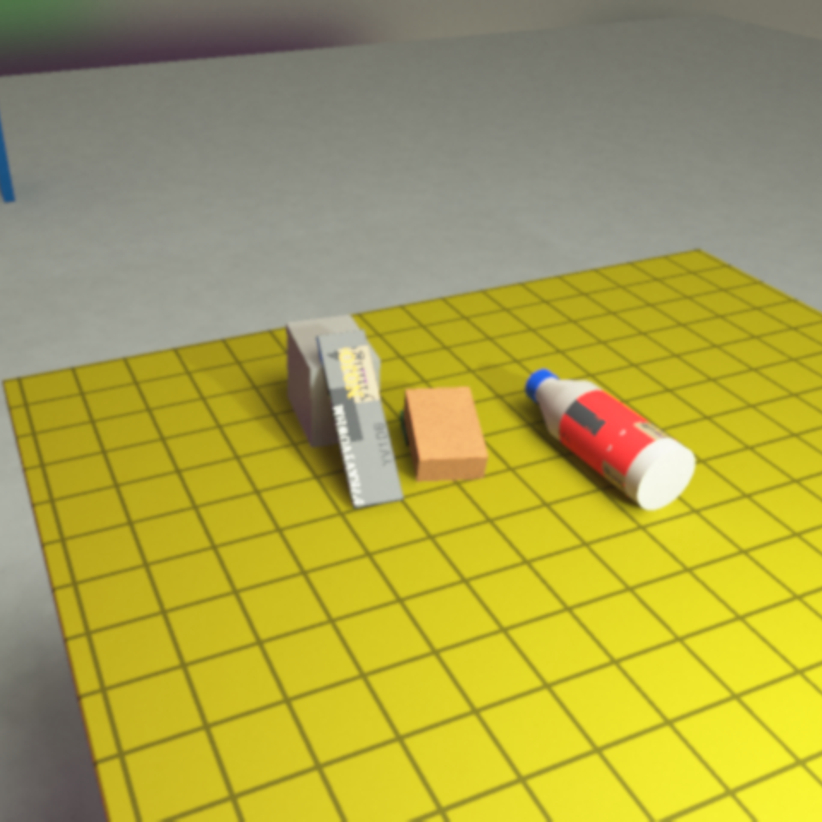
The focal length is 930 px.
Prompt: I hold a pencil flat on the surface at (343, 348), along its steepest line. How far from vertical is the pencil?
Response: 49°

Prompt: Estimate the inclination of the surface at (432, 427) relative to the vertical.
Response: 78°

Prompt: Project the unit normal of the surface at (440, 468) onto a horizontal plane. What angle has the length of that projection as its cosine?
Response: 12°

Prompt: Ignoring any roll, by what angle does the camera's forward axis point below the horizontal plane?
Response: 32°

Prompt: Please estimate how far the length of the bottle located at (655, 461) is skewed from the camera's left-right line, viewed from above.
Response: 59°

